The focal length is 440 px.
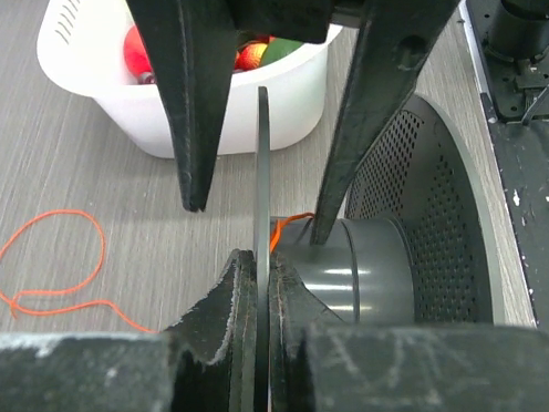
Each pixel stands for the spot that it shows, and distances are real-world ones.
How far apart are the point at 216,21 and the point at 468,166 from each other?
9.6cm

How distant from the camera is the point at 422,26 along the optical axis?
4.17 inches

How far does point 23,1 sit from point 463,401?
85.8 cm

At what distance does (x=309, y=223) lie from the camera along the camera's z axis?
0.659 ft

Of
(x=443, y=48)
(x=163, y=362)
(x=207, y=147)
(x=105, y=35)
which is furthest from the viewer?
(x=443, y=48)

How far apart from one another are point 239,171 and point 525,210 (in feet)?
0.940

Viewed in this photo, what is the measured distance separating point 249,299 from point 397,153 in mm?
117

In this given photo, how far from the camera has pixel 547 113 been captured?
1.458 ft

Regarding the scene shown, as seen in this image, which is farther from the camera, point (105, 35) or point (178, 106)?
point (105, 35)

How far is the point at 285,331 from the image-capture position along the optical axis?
0.262 ft

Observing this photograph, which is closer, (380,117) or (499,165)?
(380,117)

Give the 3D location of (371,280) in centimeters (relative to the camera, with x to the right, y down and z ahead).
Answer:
(4.0, 3.1, 18.0)

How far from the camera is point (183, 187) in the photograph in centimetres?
16.2

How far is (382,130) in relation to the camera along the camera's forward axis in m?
0.133

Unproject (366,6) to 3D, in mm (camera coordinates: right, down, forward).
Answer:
(23, -49, 107)

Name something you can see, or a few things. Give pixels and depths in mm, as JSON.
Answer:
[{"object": "black plastic spool", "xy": [420, 229], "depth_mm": 173}]

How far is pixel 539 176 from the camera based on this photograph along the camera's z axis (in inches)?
16.62

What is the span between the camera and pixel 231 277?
0.388 ft
